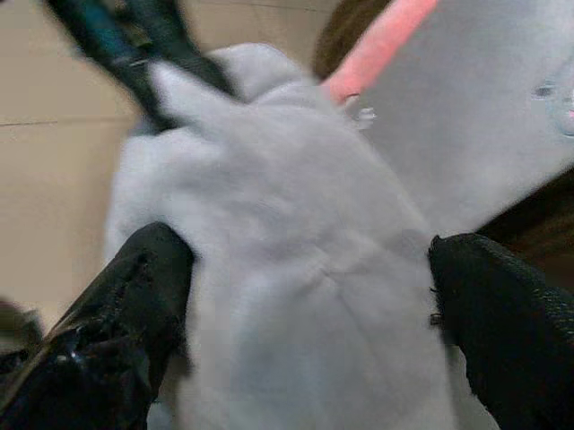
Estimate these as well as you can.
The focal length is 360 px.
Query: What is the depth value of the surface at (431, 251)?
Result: 10.1 cm.
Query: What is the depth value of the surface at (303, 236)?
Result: 8.8 cm.
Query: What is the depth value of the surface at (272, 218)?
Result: 8.5 cm.
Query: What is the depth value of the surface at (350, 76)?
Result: 56.5 cm.
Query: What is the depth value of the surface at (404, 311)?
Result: 9.0 cm.
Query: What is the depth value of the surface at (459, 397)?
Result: 8.3 cm.
